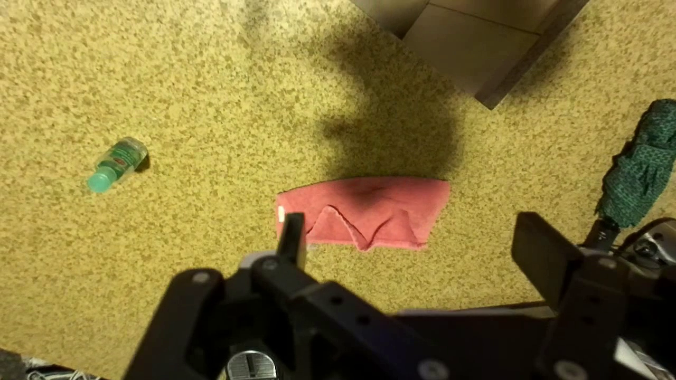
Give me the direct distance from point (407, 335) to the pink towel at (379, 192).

542 mm

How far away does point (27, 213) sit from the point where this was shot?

595 mm

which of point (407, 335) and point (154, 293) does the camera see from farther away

point (154, 293)

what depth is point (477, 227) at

672 mm

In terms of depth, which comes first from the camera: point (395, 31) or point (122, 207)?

point (395, 31)

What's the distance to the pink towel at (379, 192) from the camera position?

616 mm

